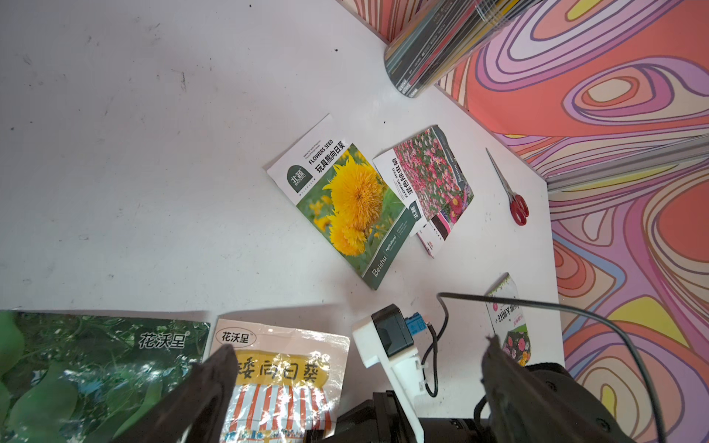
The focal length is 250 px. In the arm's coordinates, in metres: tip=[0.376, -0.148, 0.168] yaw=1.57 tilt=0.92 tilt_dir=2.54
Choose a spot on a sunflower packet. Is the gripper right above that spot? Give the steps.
Sunflower packet: pixel (345, 207)
Where the gripper would land: (251, 317)
Error right in the picture ~ 0.093 m
Error up in the picture ~ 0.107 m
Picture right, in the arm's axes = (cos(yaw), sin(yaw)) = (cos(1.57), sin(1.57)) = (0.001, 1.000)
Picture up, in the arm's axes = (-sin(yaw), cos(yaw)) = (-1.000, 0.001)
Move = error right * picture right + error up * picture up = 0.093 * (0.001, 1.000) + 0.107 * (-1.000, 0.001) = (-0.107, 0.093) m
New position = tip + move = (0.376, -0.148) + (-0.107, 0.093) = (0.269, -0.055) m
Length of the move = sqrt((-0.107)**2 + 0.093**2) = 0.142 m
Lined up (within 0.02 m)? 0.142 >= 0.02, so no
